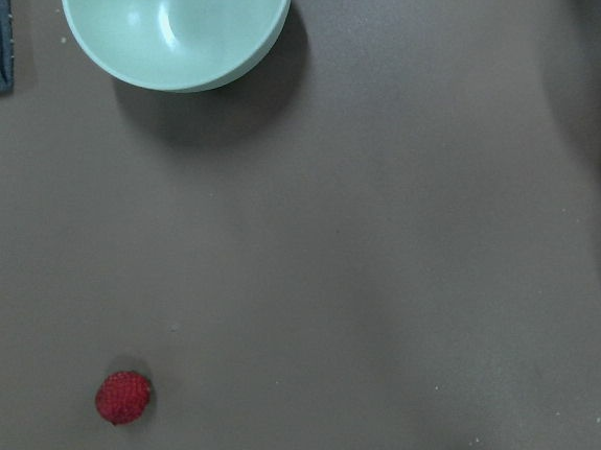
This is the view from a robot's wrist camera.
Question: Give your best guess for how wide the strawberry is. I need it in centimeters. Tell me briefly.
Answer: The span of the strawberry from edge to edge is 2.9 cm.

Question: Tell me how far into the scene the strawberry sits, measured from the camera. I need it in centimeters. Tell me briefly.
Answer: The distance between the lens and the strawberry is 29.2 cm.

